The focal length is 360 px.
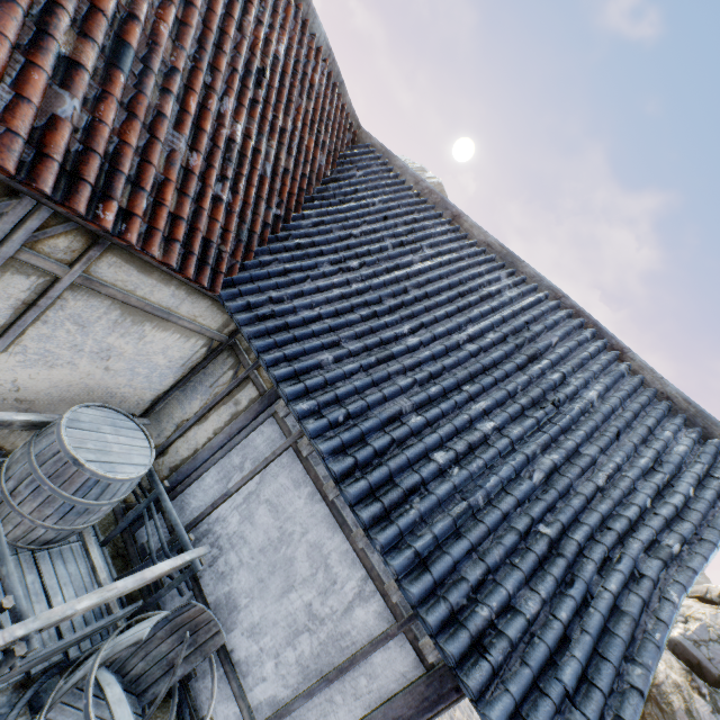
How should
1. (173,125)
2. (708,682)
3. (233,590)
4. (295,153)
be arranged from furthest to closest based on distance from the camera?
(708,682) → (295,153) → (233,590) → (173,125)

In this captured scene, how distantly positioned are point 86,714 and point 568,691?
3.19 meters

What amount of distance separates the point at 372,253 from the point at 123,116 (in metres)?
2.80

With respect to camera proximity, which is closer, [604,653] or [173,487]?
[604,653]

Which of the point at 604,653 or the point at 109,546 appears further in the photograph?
the point at 109,546

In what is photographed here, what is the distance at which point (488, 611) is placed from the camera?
7.88 ft

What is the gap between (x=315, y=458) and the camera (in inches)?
150

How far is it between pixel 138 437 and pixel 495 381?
385cm

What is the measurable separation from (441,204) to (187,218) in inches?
157

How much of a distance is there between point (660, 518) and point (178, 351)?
5.00 m

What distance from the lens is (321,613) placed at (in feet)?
11.2

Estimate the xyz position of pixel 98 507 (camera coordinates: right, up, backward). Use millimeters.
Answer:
(-2471, -1397, -3400)

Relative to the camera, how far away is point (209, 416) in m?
4.36

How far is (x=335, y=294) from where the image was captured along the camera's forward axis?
12.9 ft

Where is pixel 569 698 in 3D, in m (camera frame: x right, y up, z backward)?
(1.30, -2.10, -2.24)

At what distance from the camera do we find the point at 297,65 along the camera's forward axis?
4.67m

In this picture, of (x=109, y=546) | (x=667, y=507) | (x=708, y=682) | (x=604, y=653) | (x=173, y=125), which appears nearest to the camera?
(x=604, y=653)

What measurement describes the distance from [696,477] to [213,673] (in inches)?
193

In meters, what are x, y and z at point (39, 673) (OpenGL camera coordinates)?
(-2.64, -2.59, -2.97)

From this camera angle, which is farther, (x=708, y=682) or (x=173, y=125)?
(x=708, y=682)

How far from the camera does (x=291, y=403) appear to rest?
3059 mm

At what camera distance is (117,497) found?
351 centimetres

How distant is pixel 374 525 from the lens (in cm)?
260
